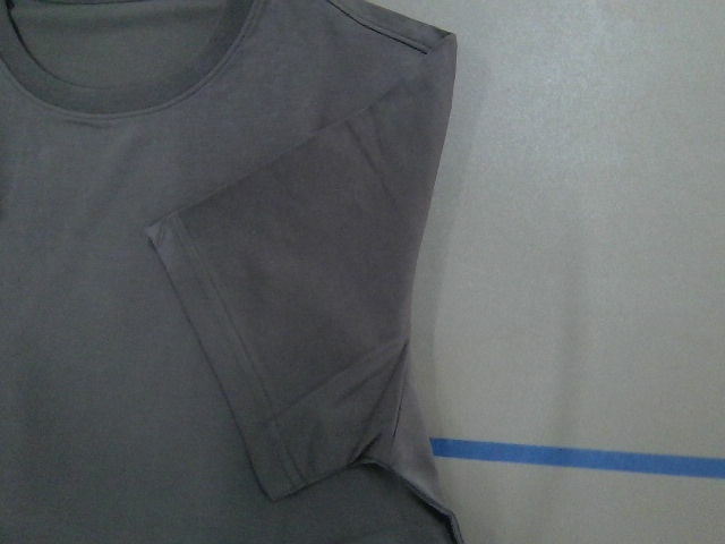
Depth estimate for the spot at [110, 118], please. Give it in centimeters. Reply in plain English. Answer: 33.2 centimetres.
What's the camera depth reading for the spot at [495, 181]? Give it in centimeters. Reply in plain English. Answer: I'd estimate 29.9 centimetres.
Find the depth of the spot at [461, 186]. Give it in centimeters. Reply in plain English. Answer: 30.1 centimetres from the camera.
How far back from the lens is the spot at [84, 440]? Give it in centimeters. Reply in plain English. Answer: The camera is 30.9 centimetres from the spot at [84, 440].
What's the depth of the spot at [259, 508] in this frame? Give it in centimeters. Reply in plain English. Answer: About 29.0 centimetres.
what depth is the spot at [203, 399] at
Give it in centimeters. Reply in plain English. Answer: About 30.2 centimetres.
